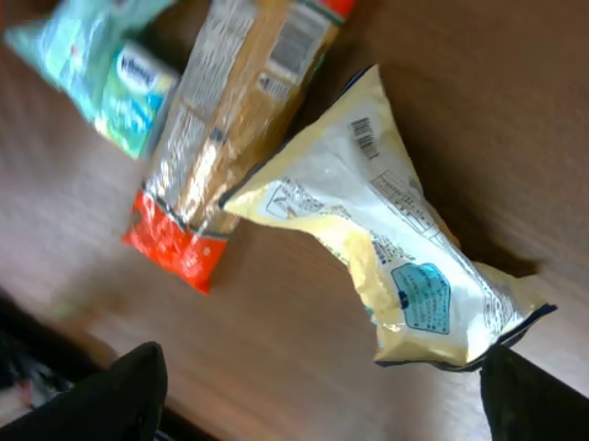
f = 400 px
I want to know the distance between the gripper fingertips and the white-yellow packet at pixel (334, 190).
[a] 21.7 cm [b] 14.9 cm
[b]
